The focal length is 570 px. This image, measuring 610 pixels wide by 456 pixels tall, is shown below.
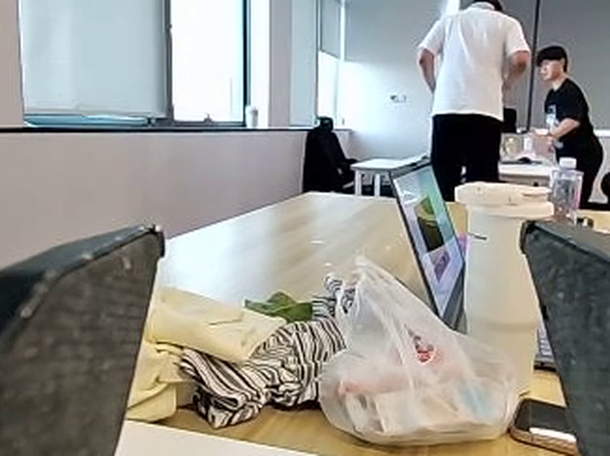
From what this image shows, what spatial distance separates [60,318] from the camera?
7.2cm

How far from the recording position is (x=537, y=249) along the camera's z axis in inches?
3.60

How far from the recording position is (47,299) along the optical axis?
0.070 metres

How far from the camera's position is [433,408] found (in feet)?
1.592

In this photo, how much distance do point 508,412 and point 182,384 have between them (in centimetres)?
30.9

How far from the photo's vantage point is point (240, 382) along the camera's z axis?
553mm

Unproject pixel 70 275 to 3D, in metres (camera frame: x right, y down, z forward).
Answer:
(-0.030, 0.006, 0.073)

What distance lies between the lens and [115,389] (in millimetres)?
85

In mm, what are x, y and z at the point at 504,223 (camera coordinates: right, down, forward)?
(201, -5, 561)

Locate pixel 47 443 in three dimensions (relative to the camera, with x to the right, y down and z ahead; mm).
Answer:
(-31, 26, 71)

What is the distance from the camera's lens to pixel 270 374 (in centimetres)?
57.8

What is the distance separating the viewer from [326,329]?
0.688 meters

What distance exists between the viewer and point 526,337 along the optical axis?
0.582 m
